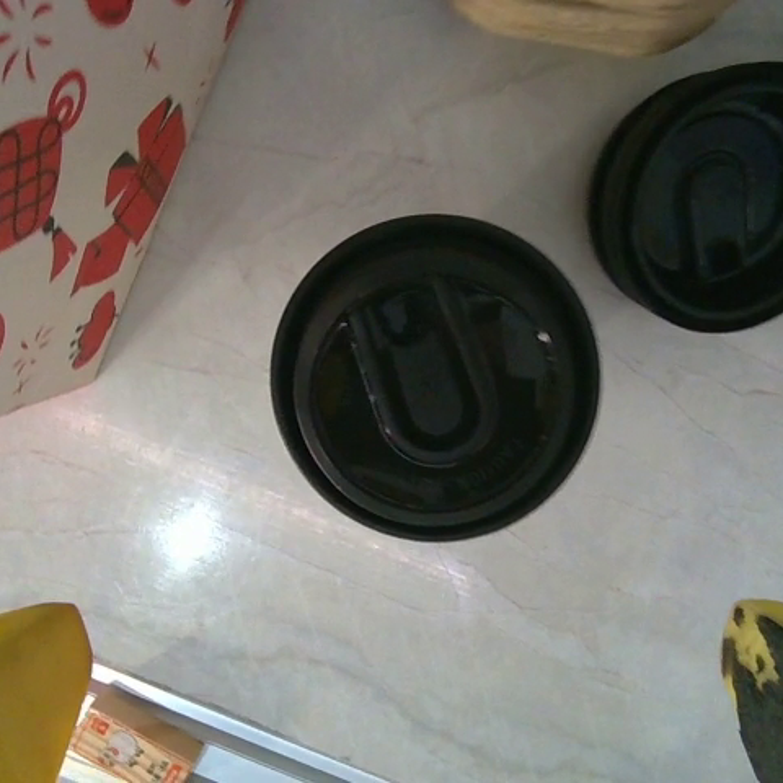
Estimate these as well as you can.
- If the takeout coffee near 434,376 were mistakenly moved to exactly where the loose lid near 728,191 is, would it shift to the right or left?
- right
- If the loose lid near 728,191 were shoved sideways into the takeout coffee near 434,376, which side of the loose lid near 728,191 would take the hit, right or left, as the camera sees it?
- left
